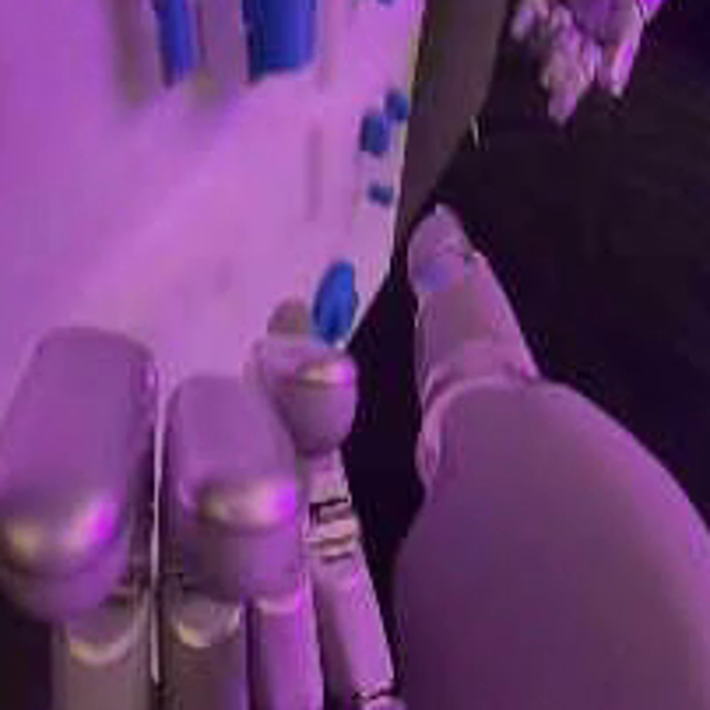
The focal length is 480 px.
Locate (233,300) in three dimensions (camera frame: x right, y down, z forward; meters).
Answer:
(-0.072, -0.026, 0.280)

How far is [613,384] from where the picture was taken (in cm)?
87.7

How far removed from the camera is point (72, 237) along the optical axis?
0.512 feet

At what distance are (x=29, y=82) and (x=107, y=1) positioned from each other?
34 mm

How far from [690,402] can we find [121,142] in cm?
109.3

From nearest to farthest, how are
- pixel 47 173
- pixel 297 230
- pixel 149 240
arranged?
pixel 47 173, pixel 149 240, pixel 297 230

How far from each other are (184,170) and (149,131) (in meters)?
0.027

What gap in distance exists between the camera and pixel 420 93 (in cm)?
49.9

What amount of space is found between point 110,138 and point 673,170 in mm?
1722

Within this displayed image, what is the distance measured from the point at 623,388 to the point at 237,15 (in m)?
0.922

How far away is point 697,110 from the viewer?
1.682m

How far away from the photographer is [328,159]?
1.099 feet

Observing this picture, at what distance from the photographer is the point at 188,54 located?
15.6 cm

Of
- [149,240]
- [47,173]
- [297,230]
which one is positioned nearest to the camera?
[47,173]

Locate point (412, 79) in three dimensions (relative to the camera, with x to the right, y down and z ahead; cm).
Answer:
(5.5, -22.5, 45.7)

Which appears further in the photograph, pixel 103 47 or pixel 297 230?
pixel 297 230

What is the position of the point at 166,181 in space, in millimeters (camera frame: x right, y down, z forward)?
(-80, -60, 193)

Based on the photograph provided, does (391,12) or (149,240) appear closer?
(149,240)

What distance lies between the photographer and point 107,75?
0.145 metres

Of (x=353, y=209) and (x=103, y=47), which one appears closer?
(x=103, y=47)

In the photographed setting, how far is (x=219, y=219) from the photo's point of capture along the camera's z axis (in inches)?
9.42

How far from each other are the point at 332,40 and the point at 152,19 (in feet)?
0.467

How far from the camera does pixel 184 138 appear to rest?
19.4 cm
